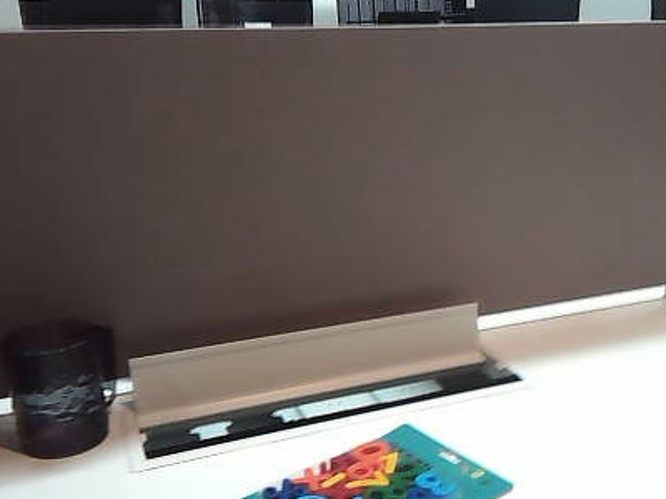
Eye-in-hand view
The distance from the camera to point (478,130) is 0.80 meters.
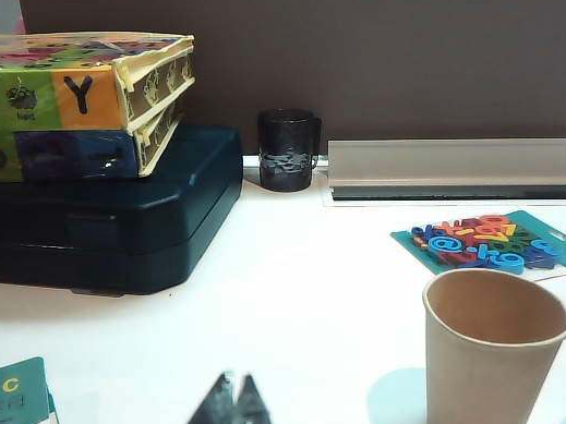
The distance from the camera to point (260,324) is 0.41 meters.
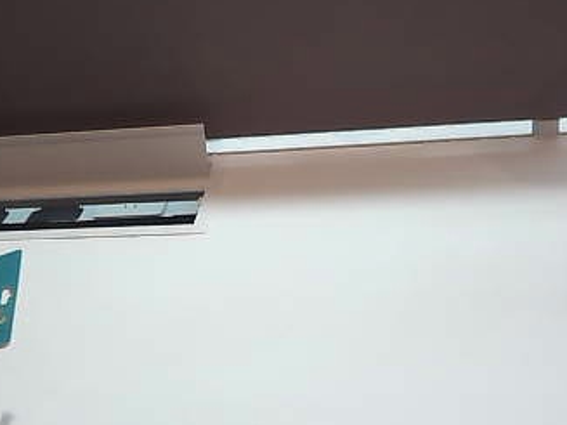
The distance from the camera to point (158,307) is 0.59 meters.
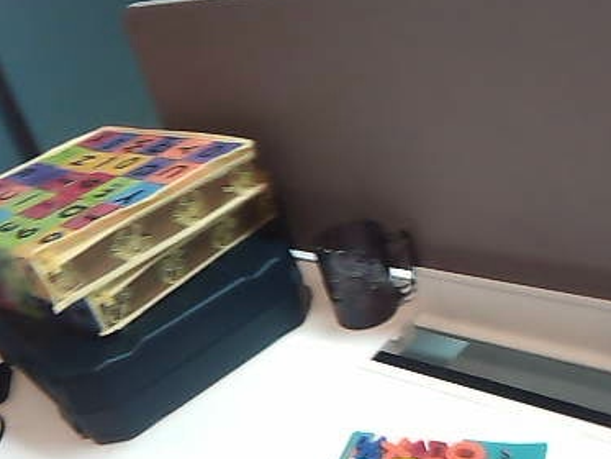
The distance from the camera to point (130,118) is 3.44 meters.
